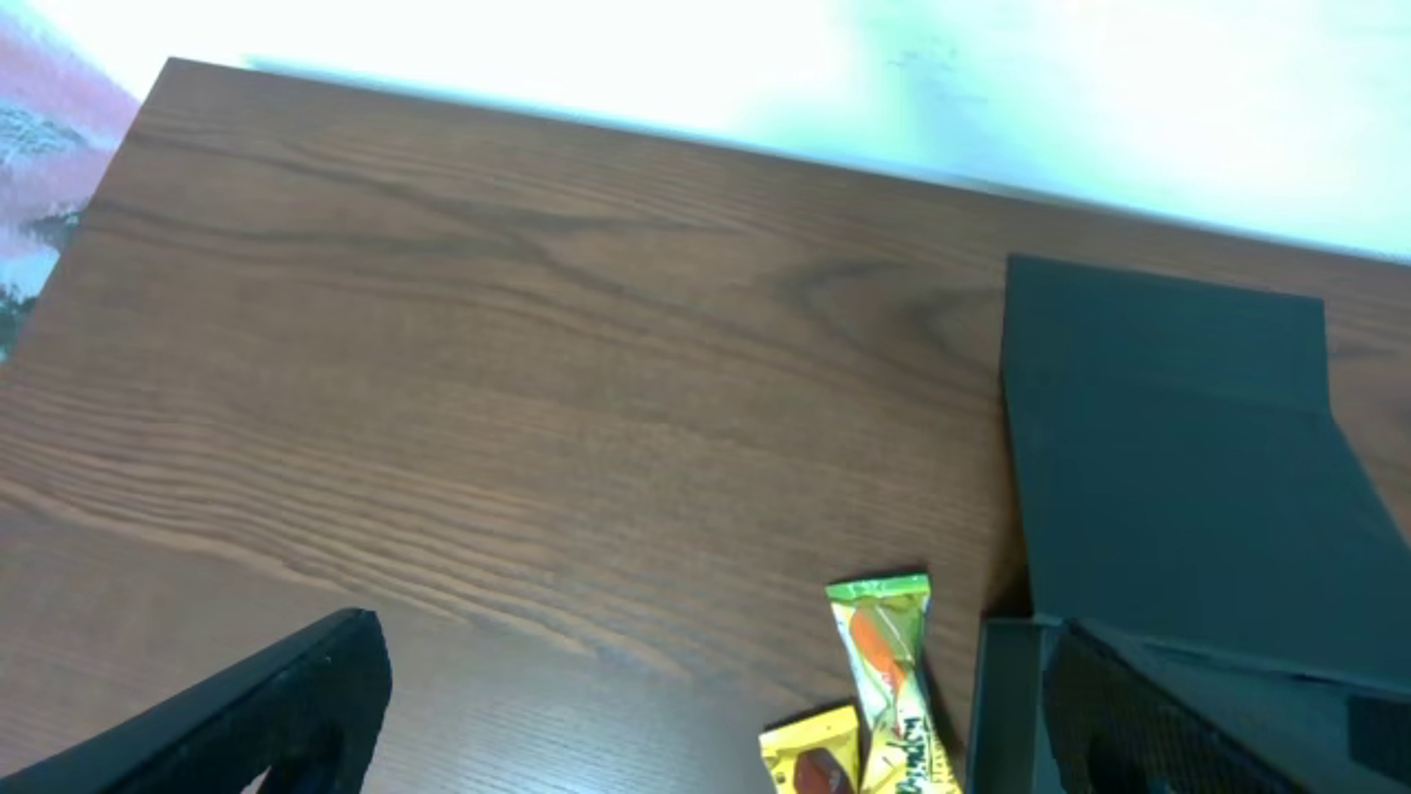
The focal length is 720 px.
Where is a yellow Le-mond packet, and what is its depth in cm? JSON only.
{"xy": [810, 746], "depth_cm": 38.6}
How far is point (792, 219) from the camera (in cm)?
49.6
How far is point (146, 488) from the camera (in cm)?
46.2
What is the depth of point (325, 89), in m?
0.549
